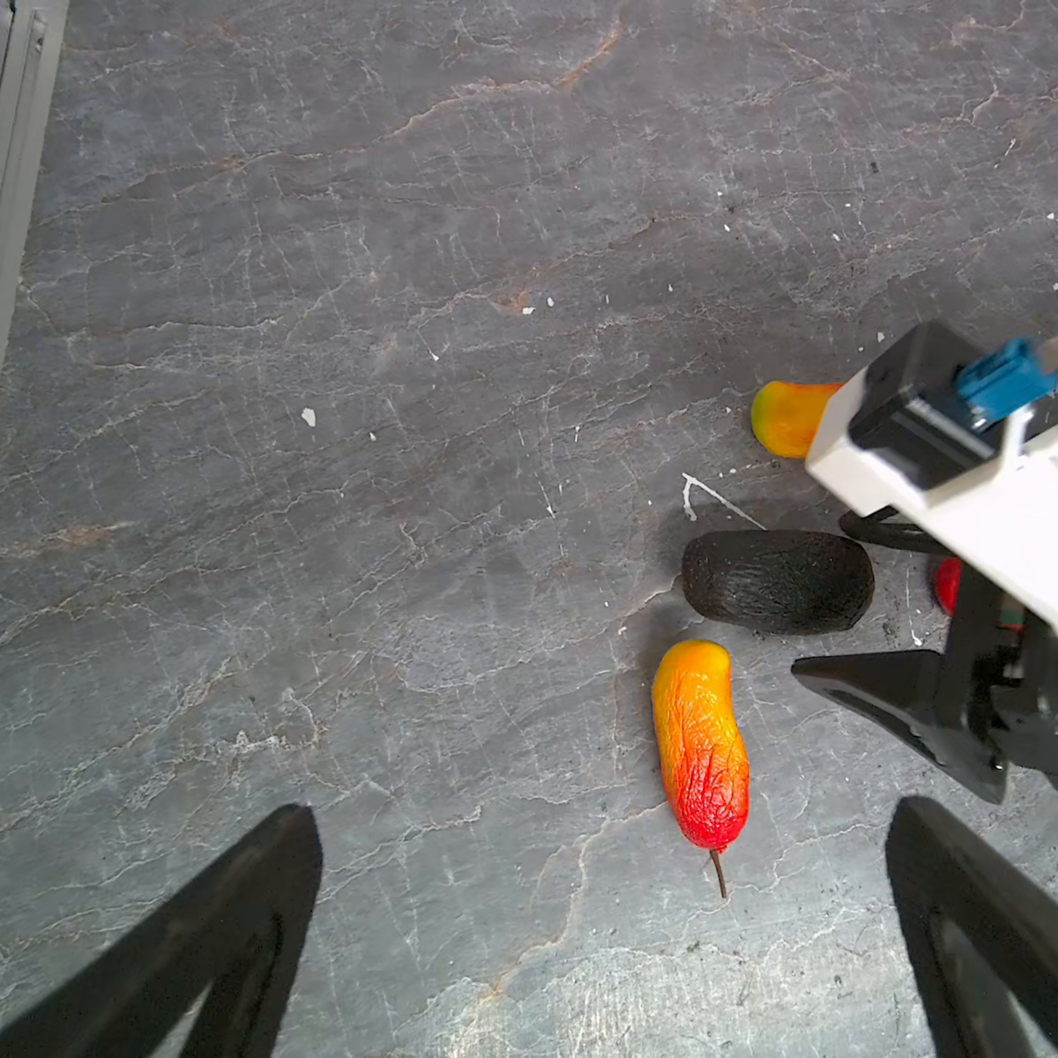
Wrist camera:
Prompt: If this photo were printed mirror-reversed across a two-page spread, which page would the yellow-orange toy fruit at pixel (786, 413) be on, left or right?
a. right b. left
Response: b

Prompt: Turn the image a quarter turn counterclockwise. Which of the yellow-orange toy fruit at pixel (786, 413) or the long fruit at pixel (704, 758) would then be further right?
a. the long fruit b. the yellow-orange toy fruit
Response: a

